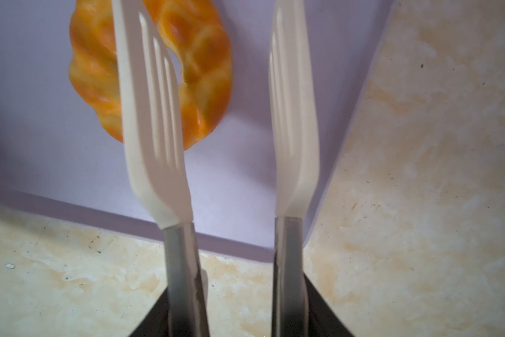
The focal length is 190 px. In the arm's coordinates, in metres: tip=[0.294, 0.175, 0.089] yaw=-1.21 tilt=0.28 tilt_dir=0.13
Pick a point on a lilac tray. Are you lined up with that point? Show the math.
Lilac tray: pixel (45, 160)
Spot straight below the gripper: (229, 210)
Error right in the picture ≈ -0.145 m
Error up in the picture ≈ 0.043 m
Picture right, in the arm's axes = (cos(yaw), sin(yaw)) = (cos(-1.21), sin(-1.21)) = (0.353, -0.936)
Picture up, in the arm's axes = (-sin(yaw), cos(yaw)) = (0.936, 0.353)
Move = error right * picture right + error up * picture up = -0.145 * (0.353, -0.936) + 0.043 * (0.936, 0.353) = (-0.011, 0.151) m
Target = tip + move = (0.294, 0.175) + (-0.011, 0.151) = (0.283, 0.326) m
Length of the move = sqrt((-0.011)^2 + 0.151^2) = 0.151 m
Lined up (within 0.02 m)? 0.151 >= 0.02, so no
